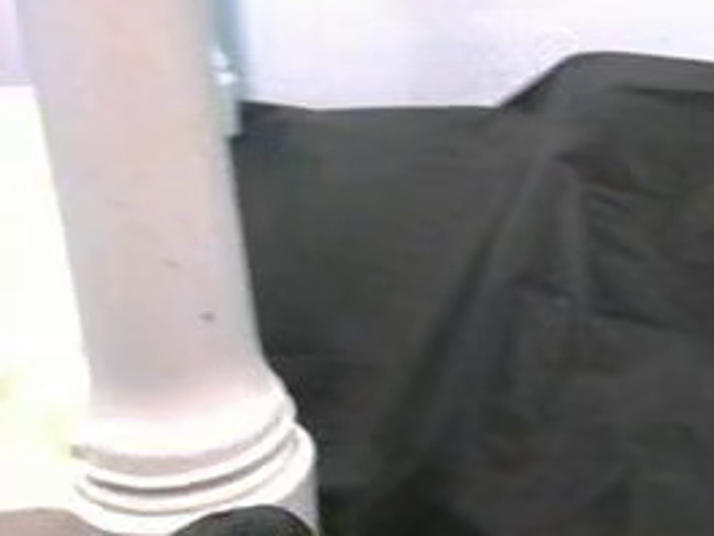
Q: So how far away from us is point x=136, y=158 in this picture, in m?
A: 0.218 metres
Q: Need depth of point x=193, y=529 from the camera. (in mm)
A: 96 millimetres
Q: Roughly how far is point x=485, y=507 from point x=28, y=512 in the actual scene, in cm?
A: 10.3 centimetres
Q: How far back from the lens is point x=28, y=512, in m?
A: 0.238 metres
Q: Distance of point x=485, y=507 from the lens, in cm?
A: 26.5 centimetres
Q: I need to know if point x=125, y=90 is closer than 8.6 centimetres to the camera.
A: no
